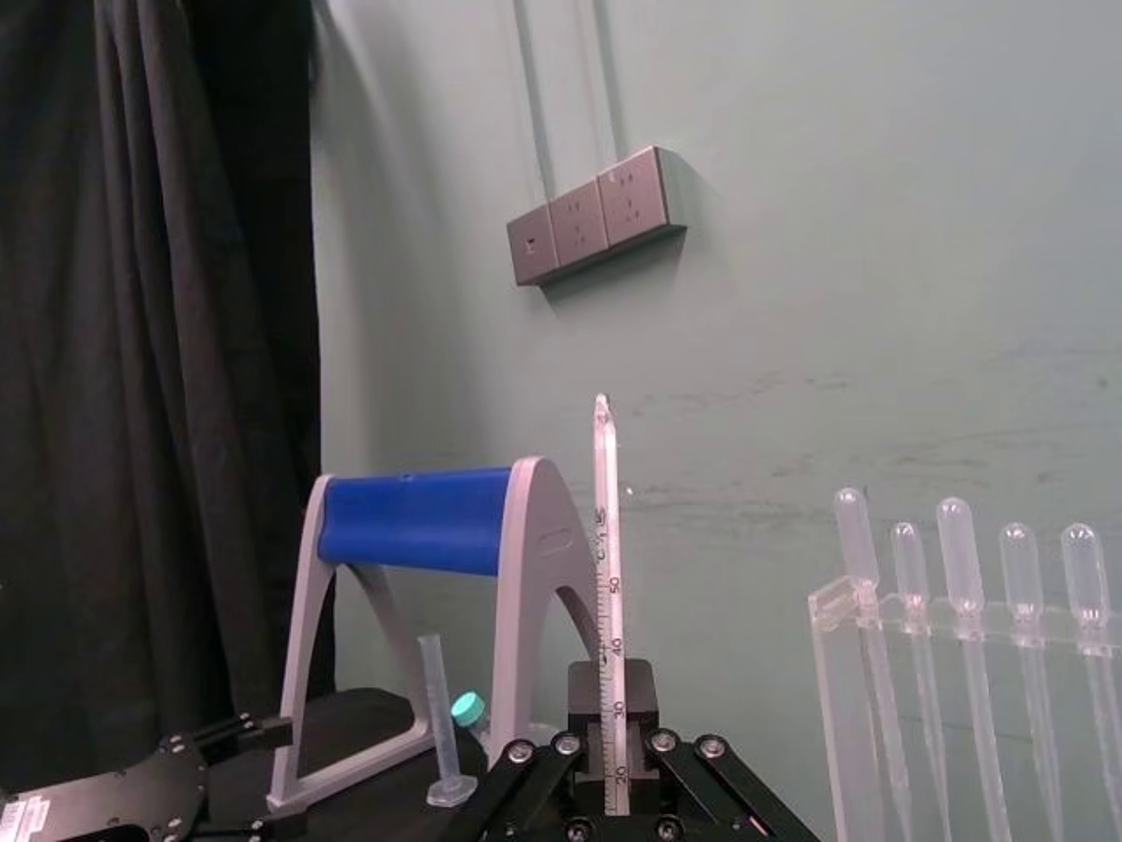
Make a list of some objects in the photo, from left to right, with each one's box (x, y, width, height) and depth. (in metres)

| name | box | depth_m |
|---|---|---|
| black curtain | [0, 0, 317, 789] | 0.976 |
| blue and white stand | [266, 458, 334, 352] | 0.409 |
| plastic dropper pipette | [417, 633, 60, 174] | 0.568 |
| grey wall power socket | [508, 147, 177, 139] | 0.768 |
| clear acrylic rack | [808, 489, 314, 353] | 0.601 |
| plastic dropper pipette | [834, 488, 79, 354] | 0.340 |
| plastic dropper pipette | [892, 523, 60, 319] | 0.330 |
| plastic dropper pipette | [938, 498, 74, 344] | 0.311 |
| plastic dropper pipette | [999, 523, 65, 319] | 0.294 |
| plastic dropper pipette | [1061, 523, 61, 315] | 0.278 |

